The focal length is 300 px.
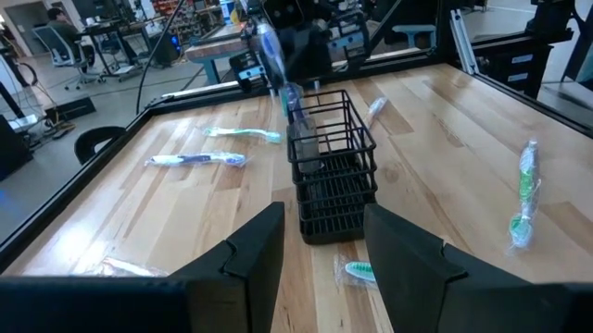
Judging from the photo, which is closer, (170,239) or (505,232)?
(505,232)

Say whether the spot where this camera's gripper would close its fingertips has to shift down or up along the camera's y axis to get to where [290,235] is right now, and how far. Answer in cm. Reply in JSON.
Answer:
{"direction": "down", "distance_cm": 5.1}

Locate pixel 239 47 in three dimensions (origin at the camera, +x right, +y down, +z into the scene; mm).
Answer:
(-334, -690, 1695)

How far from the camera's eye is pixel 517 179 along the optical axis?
1.078ft

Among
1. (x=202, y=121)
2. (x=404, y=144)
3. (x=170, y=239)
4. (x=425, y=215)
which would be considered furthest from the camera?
(x=202, y=121)

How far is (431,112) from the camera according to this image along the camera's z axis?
50.6 centimetres

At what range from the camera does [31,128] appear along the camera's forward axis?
11.407ft

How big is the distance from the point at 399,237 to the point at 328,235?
225 millimetres

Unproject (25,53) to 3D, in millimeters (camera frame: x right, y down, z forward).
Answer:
(-3570, -1521, 3890)

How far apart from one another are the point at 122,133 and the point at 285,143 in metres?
0.367

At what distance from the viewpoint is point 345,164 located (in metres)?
0.391

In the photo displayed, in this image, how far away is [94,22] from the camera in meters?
4.338

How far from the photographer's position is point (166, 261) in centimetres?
31.7

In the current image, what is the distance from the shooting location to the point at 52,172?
268.0 centimetres

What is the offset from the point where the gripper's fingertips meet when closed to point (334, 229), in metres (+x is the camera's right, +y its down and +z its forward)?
(0.026, 0.042, 0.192)

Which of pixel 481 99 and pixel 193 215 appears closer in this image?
pixel 193 215

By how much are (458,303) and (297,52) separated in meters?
0.316

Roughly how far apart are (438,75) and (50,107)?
453.9cm

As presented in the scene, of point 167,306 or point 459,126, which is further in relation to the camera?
point 459,126

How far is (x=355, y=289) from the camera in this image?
0.822 feet

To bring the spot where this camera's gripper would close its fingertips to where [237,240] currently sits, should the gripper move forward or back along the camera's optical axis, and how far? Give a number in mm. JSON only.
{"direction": "back", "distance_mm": 35}

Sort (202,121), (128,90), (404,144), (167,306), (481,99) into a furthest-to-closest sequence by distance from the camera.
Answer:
(128,90)
(202,121)
(481,99)
(404,144)
(167,306)

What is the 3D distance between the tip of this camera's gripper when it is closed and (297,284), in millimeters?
177

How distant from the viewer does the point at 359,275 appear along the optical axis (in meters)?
0.253

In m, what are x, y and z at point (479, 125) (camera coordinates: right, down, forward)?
(0.268, -0.065, 0.442)

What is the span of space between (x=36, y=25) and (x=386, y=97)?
5.223 meters

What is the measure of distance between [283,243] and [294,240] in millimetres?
219
